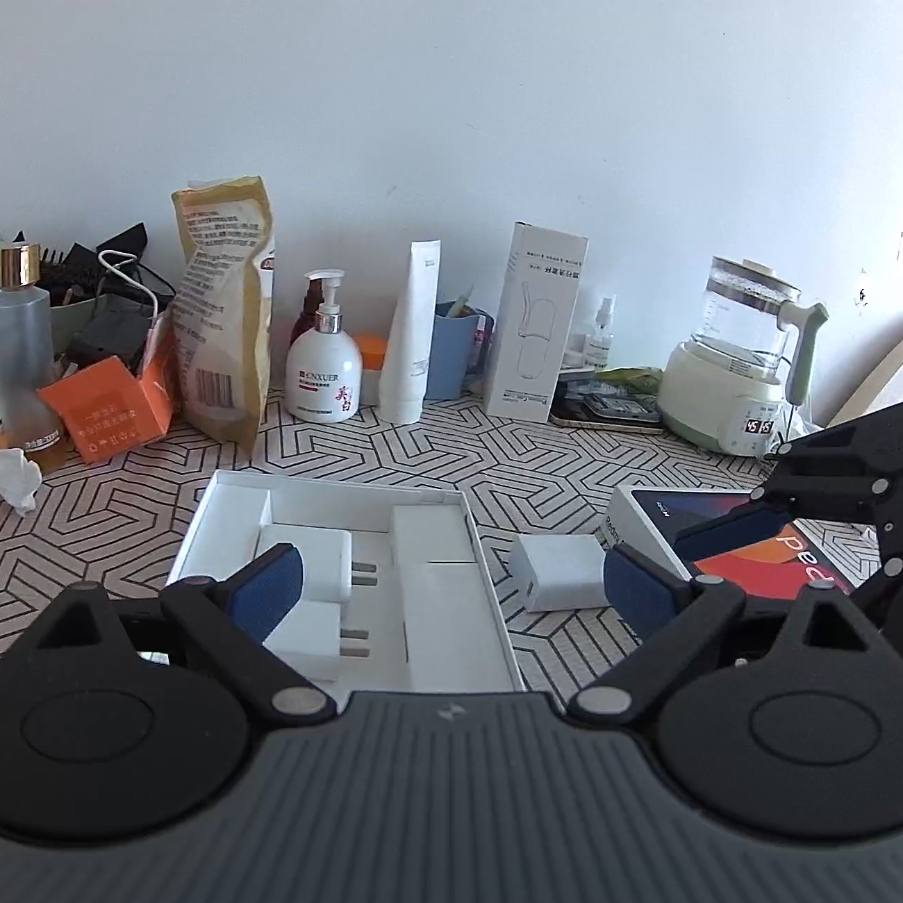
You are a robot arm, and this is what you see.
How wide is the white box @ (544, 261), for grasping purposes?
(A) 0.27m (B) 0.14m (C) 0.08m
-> (C) 0.08m
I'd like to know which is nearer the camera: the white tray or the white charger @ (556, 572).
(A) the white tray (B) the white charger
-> (A) the white tray
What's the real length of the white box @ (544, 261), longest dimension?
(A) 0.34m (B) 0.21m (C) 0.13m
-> (B) 0.21m
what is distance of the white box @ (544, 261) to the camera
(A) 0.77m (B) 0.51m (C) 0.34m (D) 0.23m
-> (B) 0.51m
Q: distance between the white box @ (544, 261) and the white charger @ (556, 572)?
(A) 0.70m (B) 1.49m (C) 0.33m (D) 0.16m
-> (C) 0.33m
